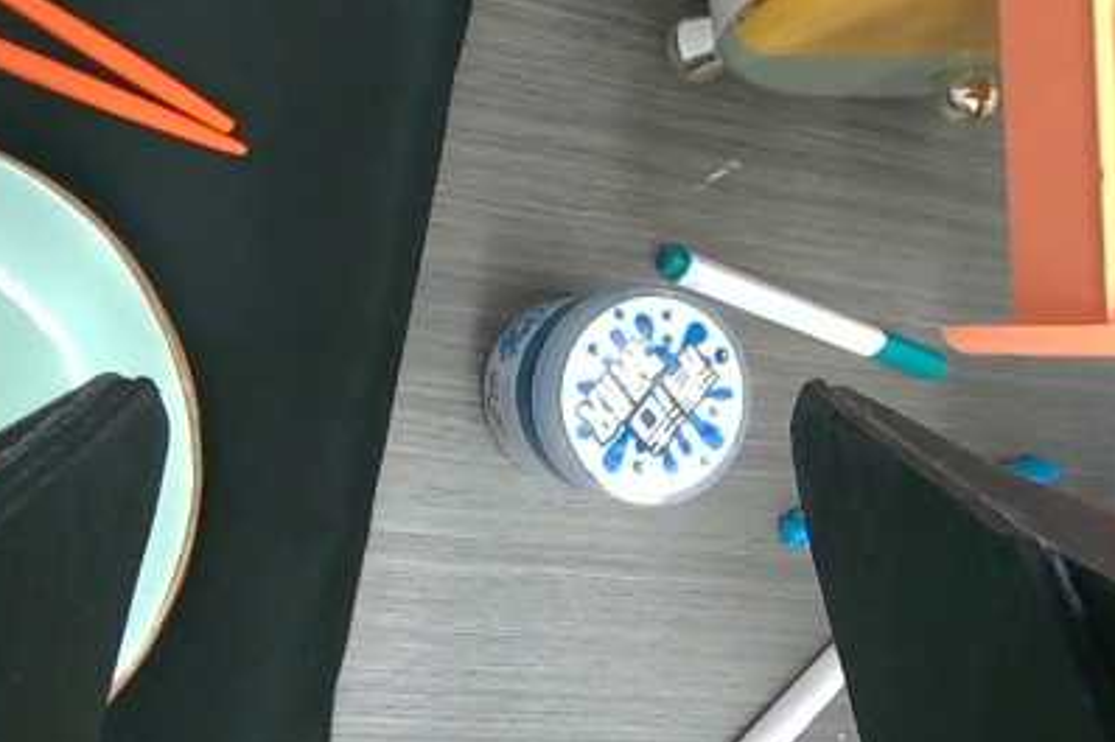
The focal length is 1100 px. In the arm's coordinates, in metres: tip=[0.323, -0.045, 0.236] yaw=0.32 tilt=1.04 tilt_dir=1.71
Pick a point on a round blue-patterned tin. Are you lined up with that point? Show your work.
Round blue-patterned tin: at (620, 387)
Where the gripper would land if it went straight down: (290, 411)
Gap right in the picture ~ 0.087 m
Gap up in the picture ~ 0.007 m
Picture right, in the arm's axes = (cos(yaw), sin(yaw)) = (cos(0.32), sin(0.32)) = (0.949, 0.315)
Picture up, in the arm's axes = (-sin(yaw), cos(yaw)) = (-0.315, 0.949)
Move = gap right * picture right + gap up * picture up = 0.087 * (0.949, 0.315) + 0.007 * (-0.315, 0.949) = (0.080, 0.034) m
Goal = tip + move = (0.323, -0.045) + (0.080, 0.034) = (0.403, -0.011) m
Distance to move = sqrt(0.080**2 + 0.034**2) = 0.087 m
Lined up (within 0.02 m)? 0.087 >= 0.02, so no
